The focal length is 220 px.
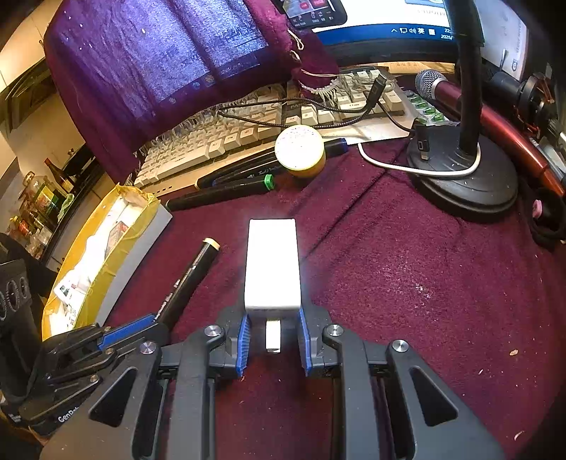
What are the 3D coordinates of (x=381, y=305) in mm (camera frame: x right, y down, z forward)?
(59, 40, 104)

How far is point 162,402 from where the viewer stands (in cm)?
5.0

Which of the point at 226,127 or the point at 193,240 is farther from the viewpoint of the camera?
the point at 226,127

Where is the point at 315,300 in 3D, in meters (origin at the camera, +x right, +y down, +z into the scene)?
(0.025, 0.040, 0.122)

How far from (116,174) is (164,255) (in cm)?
27.9

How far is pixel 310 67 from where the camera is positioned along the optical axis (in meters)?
0.194

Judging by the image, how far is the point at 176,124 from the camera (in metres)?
0.314

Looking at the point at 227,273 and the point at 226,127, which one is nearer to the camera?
the point at 227,273

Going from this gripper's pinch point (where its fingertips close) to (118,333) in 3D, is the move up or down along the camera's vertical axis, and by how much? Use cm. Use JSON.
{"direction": "down", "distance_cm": 3.9}

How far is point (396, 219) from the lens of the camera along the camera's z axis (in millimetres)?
129

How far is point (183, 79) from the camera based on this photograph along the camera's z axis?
0.825 feet

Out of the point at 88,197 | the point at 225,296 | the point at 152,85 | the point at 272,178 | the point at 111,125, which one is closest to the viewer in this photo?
the point at 225,296

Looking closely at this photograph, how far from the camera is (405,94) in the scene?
189 mm

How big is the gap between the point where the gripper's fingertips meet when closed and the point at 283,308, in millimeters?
44

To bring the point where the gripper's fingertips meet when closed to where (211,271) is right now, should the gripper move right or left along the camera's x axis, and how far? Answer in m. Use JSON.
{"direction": "left", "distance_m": 0.050}

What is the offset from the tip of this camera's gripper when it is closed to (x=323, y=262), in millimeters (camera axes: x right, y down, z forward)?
(31, -18, 6)

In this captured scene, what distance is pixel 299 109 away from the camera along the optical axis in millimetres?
228

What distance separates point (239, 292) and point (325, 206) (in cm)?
8.9

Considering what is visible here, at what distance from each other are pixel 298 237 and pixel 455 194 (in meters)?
0.117

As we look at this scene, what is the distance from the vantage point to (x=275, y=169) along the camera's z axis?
20.4 cm

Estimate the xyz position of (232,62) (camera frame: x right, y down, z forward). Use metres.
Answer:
(-0.057, -0.242, 0.238)

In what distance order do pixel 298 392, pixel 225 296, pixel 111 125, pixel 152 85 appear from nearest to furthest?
pixel 298 392, pixel 225 296, pixel 152 85, pixel 111 125

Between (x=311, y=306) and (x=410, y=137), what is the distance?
18.5 cm

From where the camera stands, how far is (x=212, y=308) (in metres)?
0.148

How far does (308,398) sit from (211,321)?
0.277 ft

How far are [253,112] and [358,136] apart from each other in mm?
147

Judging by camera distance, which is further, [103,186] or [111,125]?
[103,186]
